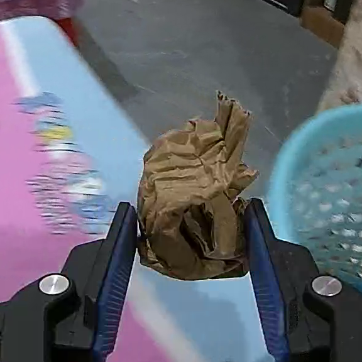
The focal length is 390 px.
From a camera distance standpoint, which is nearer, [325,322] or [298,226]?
[325,322]

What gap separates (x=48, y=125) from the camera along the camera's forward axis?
266 mm

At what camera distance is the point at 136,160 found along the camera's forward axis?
257 millimetres

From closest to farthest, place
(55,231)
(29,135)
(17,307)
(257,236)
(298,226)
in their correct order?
(17,307) < (257,236) < (55,231) < (29,135) < (298,226)

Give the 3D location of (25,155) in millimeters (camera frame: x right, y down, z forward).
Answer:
(-104, -15, 245)

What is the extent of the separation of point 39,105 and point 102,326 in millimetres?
240

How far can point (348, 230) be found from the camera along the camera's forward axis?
0.37m

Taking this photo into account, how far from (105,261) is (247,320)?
0.12 meters

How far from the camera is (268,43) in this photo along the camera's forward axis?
1.45 metres

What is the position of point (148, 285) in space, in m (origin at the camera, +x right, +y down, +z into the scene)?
(-0.017, 0.054, 0.196)

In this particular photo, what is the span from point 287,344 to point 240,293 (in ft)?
0.43

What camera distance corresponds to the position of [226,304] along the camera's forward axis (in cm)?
19.3

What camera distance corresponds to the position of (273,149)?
1028 millimetres

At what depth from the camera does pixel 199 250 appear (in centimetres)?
11.8

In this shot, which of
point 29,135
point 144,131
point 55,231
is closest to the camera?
point 55,231

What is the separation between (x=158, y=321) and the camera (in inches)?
7.20

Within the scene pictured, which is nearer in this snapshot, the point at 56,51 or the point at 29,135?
the point at 29,135

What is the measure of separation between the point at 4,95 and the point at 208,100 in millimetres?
916

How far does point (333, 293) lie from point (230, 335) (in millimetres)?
117

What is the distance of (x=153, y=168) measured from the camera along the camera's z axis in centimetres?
12.3

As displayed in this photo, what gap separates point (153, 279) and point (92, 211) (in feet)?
0.18

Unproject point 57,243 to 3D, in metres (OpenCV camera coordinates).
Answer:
(-0.067, 0.036, 0.204)

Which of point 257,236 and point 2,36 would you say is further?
point 2,36
